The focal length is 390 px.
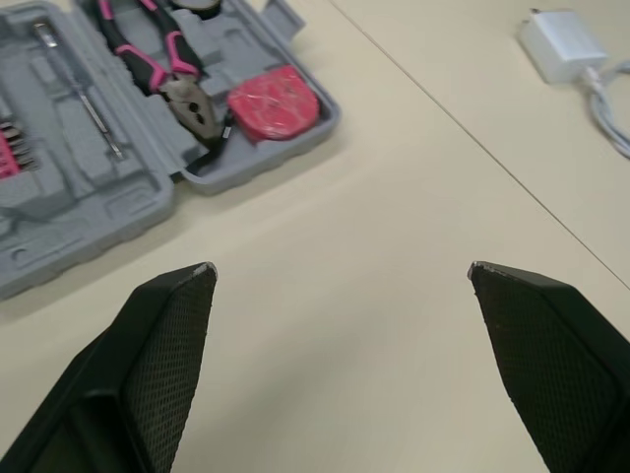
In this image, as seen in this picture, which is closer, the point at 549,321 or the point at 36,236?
the point at 549,321

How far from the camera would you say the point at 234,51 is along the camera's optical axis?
0.298 m

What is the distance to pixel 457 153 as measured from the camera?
0.996ft

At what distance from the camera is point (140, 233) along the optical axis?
9.24 inches

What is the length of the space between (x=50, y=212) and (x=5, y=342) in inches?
2.88

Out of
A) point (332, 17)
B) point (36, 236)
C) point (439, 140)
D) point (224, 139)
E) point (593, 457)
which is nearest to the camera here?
point (593, 457)

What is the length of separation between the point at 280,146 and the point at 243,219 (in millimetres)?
53

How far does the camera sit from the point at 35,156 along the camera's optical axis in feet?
0.761

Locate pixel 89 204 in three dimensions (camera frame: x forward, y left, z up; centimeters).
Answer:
(23.1, 13.8, 2.1)

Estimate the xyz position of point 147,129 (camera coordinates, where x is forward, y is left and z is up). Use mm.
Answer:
(242, 108, 69)

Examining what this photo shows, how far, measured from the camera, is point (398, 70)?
331 millimetres

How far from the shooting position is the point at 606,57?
356 mm

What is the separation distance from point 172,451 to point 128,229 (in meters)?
0.172

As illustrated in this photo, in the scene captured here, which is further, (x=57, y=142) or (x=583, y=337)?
(x=57, y=142)

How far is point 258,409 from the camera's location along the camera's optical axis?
20.1 cm

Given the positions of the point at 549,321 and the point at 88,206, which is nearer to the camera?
the point at 549,321

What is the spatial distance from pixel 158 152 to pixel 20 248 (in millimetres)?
94

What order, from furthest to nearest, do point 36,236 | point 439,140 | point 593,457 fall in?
point 439,140 > point 36,236 > point 593,457

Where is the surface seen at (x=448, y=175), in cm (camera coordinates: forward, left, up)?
(29.2, -10.0, 4.8)

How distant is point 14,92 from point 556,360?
334mm

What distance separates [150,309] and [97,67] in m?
0.255

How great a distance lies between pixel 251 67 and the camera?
0.957 feet

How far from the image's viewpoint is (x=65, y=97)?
260mm
